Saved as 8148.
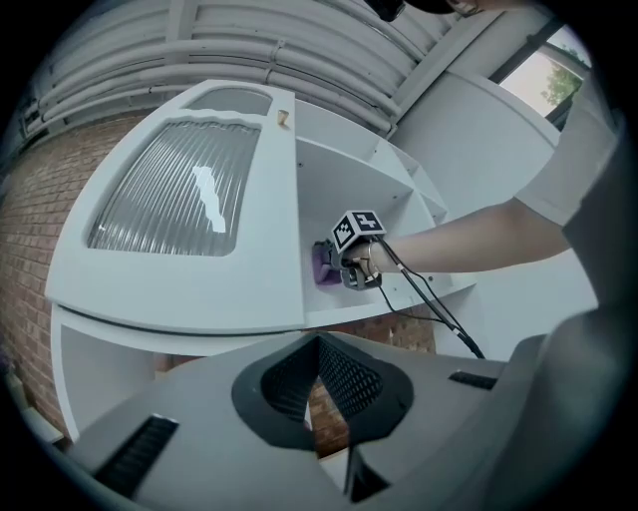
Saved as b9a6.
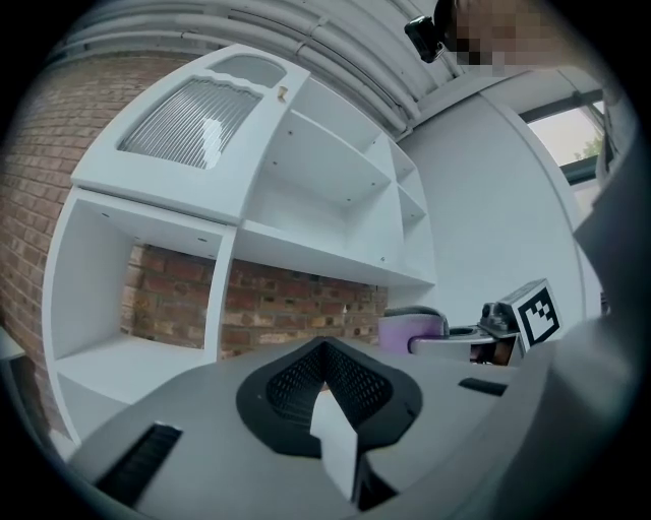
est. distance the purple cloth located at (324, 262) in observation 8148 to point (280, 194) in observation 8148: 0.277 meters
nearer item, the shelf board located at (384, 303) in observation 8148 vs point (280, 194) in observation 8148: point (280, 194) in observation 8148
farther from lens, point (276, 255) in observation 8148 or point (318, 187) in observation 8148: point (318, 187) in observation 8148
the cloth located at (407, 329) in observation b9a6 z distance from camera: 0.181 meters
